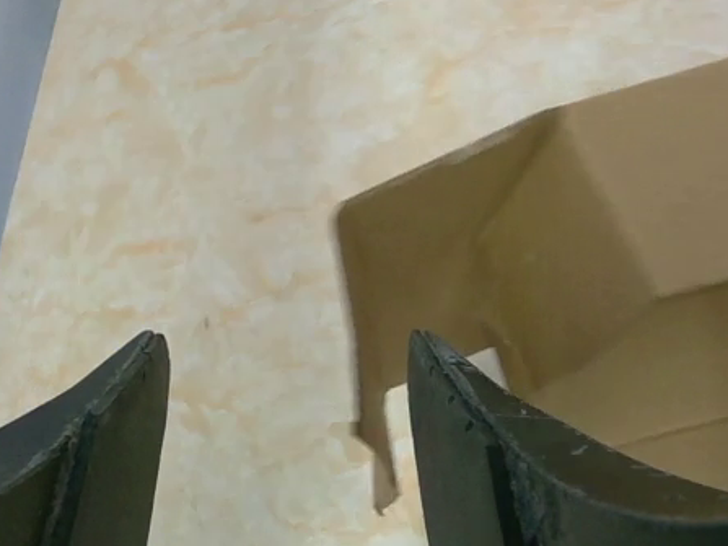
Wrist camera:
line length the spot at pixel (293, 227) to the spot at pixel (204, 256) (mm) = 69
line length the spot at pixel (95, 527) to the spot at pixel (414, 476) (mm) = 322
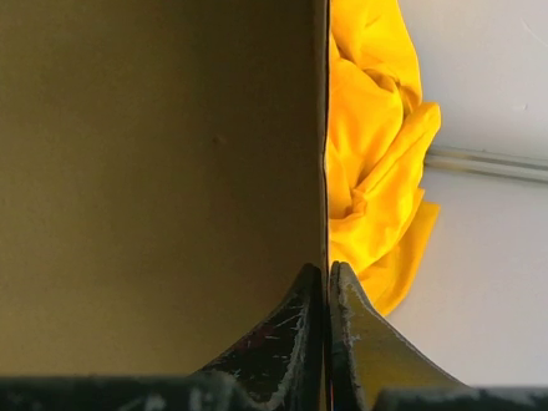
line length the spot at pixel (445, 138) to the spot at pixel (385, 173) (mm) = 262
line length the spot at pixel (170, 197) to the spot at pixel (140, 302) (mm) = 44
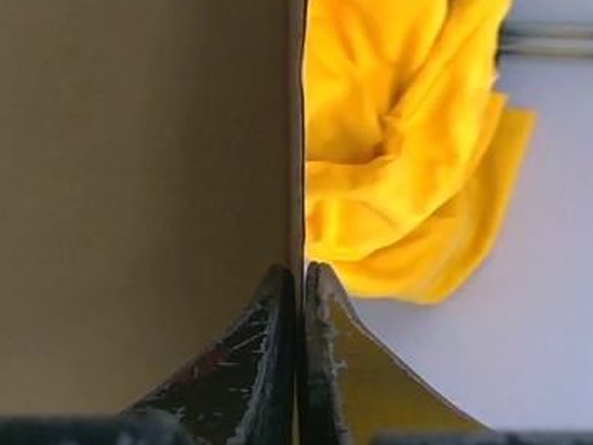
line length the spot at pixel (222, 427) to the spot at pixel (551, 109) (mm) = 709
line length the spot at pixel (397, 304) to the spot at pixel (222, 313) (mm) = 515
